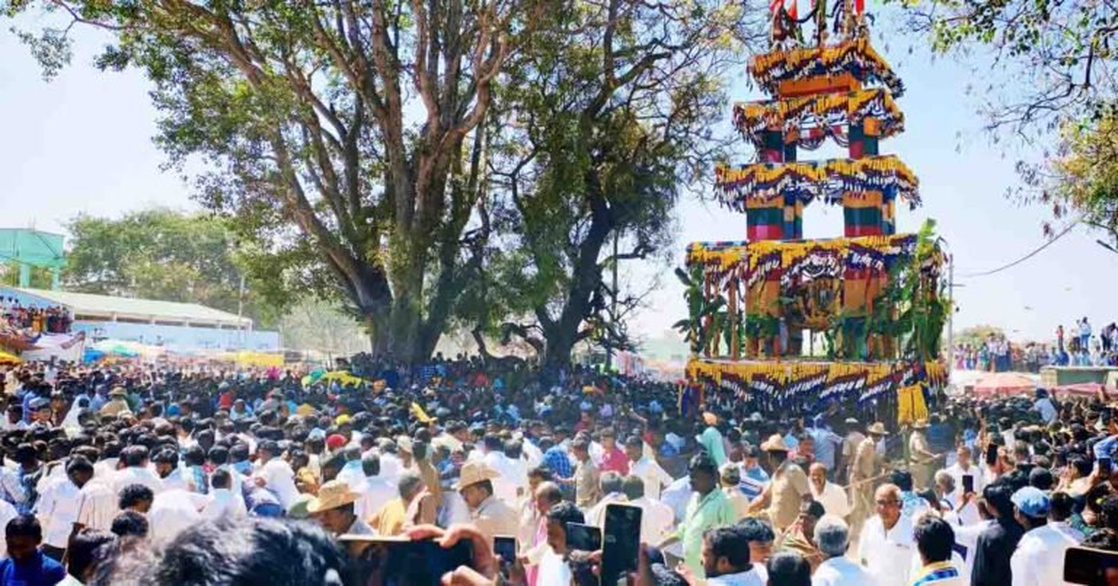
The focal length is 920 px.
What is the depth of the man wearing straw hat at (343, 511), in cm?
485.5
